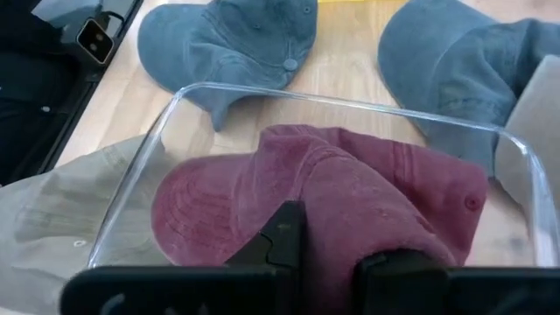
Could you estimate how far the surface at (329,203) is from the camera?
85 millimetres
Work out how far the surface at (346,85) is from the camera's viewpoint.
307 millimetres
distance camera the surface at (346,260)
67 millimetres
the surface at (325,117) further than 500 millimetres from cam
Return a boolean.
false
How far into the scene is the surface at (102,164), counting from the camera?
243 millimetres
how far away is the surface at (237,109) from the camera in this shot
314 millimetres
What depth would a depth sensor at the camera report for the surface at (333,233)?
76 millimetres
